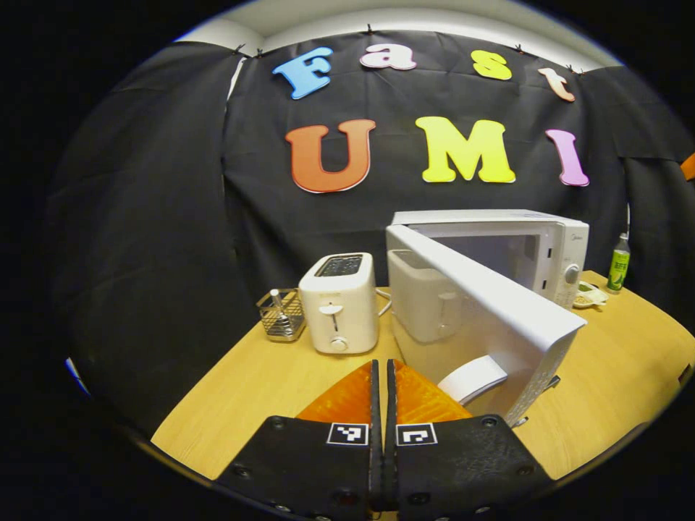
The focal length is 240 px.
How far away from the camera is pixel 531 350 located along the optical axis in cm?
7.2

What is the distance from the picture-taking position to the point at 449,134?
0.64 m

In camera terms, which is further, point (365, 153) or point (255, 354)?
point (365, 153)

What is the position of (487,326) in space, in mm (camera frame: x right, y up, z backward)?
(77, -43, -108)

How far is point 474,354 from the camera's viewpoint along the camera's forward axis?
123 millimetres

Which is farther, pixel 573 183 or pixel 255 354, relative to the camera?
pixel 573 183

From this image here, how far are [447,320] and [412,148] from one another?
71.4cm

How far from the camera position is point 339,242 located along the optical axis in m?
0.77

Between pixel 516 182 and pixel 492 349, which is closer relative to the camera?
pixel 492 349

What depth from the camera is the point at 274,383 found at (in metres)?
0.34

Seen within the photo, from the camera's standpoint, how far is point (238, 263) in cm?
81.8

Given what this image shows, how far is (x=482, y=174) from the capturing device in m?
0.65

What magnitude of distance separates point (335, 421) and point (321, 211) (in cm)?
73.7

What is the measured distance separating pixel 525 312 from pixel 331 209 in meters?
0.72

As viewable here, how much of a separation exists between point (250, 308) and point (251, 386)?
572 mm

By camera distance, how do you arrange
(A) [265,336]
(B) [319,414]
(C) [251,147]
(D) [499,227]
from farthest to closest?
(C) [251,147]
(A) [265,336]
(D) [499,227]
(B) [319,414]

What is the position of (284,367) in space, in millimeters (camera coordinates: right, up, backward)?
(-125, -221, -380)

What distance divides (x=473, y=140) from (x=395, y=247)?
0.67m

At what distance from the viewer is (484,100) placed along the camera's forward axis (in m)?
0.57

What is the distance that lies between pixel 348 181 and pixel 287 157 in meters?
0.25

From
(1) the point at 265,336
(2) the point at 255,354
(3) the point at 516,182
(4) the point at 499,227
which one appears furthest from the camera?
(3) the point at 516,182

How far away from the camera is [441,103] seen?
60.8 centimetres

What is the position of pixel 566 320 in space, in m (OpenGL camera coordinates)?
(0.104, -0.033, -0.070)
